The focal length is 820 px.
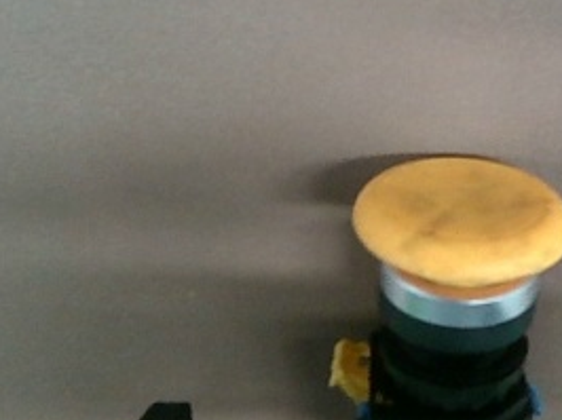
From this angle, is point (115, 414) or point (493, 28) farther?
point (115, 414)

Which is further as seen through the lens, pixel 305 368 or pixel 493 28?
pixel 305 368

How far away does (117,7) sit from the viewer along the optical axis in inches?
6.01

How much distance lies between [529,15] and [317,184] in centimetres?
5.2

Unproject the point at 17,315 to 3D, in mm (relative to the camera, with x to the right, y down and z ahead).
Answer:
(-53, 21, 183)

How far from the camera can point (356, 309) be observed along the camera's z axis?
0.174 metres

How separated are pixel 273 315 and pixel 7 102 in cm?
6.6

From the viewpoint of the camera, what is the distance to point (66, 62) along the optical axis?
15.8cm

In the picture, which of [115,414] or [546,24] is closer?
[546,24]

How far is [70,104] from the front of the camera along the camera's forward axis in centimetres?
16.2

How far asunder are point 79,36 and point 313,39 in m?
0.042

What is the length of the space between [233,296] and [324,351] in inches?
0.90

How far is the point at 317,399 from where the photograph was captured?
0.607 ft

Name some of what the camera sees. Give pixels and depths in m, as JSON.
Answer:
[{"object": "button", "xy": [453, 372], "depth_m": 0.145}]

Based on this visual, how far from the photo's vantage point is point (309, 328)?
6.97 inches

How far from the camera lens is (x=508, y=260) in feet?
0.424

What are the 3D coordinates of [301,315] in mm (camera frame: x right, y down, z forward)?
(5, 22, 176)

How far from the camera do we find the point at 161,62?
0.156 meters
